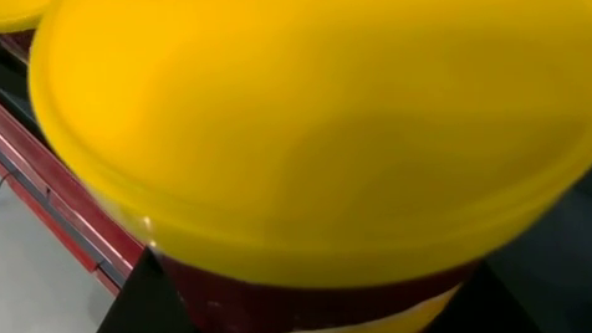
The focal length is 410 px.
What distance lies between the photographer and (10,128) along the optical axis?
1.277 ft

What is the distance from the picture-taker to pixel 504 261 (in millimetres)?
341

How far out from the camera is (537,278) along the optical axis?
0.335 meters

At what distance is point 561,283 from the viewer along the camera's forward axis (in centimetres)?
33.6

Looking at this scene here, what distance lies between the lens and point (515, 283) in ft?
1.087

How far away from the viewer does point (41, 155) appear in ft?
1.223

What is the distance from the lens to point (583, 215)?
376 mm

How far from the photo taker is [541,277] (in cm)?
33.6

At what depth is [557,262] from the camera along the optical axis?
34.5cm
